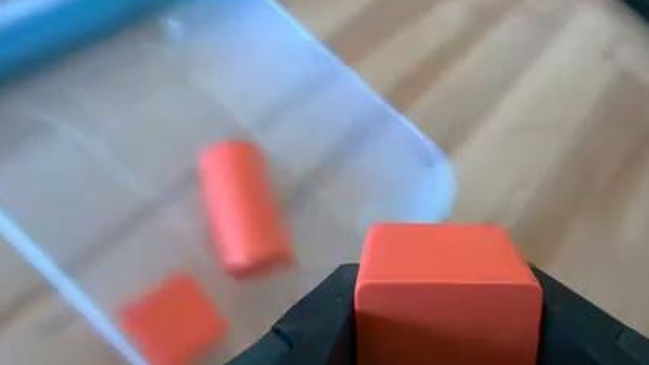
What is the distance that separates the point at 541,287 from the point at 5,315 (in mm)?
219

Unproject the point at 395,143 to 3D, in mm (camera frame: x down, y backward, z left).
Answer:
(-24, -318, -45)

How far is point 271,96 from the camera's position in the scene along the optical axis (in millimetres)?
310

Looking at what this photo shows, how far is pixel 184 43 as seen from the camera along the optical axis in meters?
0.311

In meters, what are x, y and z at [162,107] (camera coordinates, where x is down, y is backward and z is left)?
(-0.040, -0.288, 0.086)

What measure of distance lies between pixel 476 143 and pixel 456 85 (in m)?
0.049

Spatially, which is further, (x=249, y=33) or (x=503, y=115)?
(x=503, y=115)

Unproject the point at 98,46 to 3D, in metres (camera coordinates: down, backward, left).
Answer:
(-0.072, -0.290, 0.119)

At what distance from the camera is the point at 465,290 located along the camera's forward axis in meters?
0.079

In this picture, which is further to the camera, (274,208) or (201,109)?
(201,109)

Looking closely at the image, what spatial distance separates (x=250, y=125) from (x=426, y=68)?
139mm

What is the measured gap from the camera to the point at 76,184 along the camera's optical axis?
0.255 m

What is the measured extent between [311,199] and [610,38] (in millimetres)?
348

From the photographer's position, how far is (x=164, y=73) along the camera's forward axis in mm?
298

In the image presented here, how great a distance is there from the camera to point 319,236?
27.4 centimetres

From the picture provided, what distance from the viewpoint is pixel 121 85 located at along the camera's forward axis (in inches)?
11.29

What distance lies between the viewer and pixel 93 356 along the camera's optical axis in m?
0.221

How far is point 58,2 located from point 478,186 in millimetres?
245

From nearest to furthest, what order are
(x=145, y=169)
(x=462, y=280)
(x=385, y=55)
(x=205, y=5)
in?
(x=462, y=280) → (x=145, y=169) → (x=205, y=5) → (x=385, y=55)

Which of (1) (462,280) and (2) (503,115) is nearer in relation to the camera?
(1) (462,280)

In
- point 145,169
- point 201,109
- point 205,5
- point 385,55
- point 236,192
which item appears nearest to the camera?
point 236,192

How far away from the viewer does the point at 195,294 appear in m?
0.211

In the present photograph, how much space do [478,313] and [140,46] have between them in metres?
0.272
